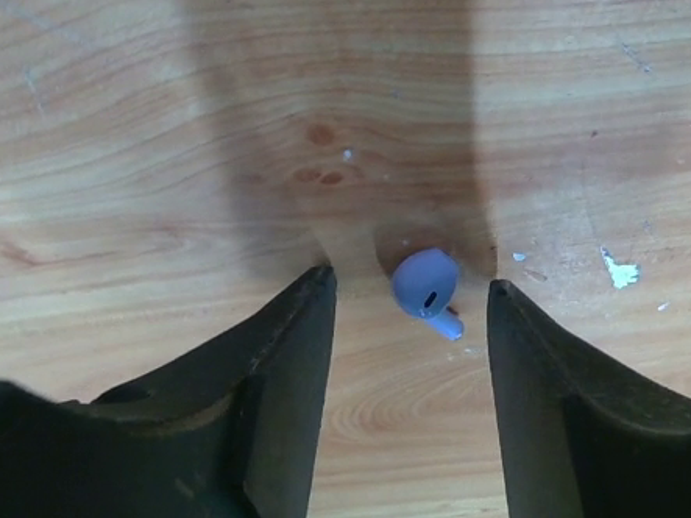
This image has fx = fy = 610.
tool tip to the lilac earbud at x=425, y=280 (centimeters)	0.7
